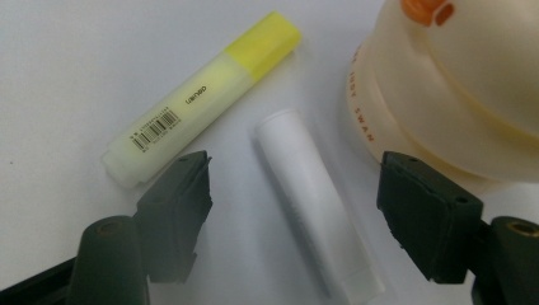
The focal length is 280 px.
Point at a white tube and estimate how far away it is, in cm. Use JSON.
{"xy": [312, 210], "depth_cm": 11.9}
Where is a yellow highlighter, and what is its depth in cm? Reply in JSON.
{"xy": [205, 103], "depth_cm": 13.5}
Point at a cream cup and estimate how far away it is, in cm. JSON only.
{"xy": [459, 83], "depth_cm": 8.4}
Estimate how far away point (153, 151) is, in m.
0.127
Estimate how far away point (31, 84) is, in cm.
14.9
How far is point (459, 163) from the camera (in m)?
0.107
